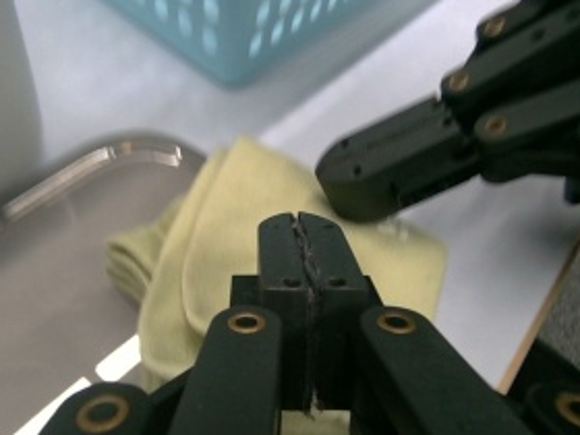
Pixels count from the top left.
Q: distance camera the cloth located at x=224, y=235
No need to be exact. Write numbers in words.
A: Eleven centimetres.
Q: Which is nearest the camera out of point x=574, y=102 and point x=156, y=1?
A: Point x=574, y=102.
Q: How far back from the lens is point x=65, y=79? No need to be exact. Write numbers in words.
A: Nineteen centimetres.
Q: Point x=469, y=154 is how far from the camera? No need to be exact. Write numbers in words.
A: Twelve centimetres.
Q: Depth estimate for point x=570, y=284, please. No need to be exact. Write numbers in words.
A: One hundred two centimetres.
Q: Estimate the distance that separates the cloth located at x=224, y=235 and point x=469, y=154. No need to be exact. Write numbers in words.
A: Seven centimetres.
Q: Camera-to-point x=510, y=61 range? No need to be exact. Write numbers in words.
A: Thirteen centimetres.
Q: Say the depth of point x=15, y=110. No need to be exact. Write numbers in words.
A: Thirteen centimetres.
